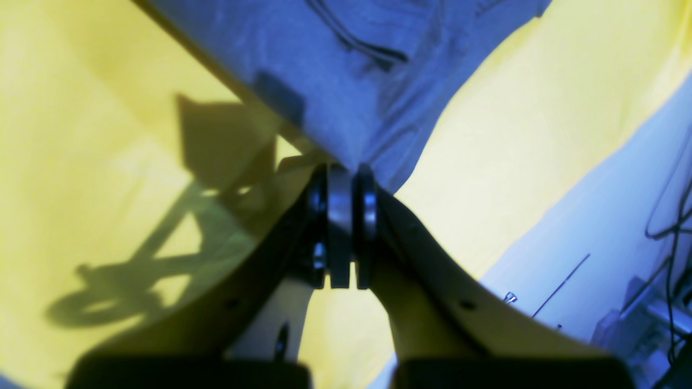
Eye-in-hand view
- Report the depth value at the surface at x=527, y=280. I need it in m.
- Depth: 0.365 m.
- what is distance of the surface at x=313, y=349 to the camera
I need it in m.
- Roughly 0.235 m.
- What depth does the camera see the surface at x=339, y=343 at, in m?
- 0.247 m from the camera.
- Straight-line distance, the surface at x=585, y=128 to the surface at x=339, y=343, in m?
- roughly 0.284 m
- Depth-wise, which is further back, the surface at x=585, y=128 or the surface at x=307, y=153?
- The surface at x=585, y=128 sits farther back.
- Estimate the camera's range to the surface at x=184, y=95. I need it in m.
- Depth: 0.119 m.
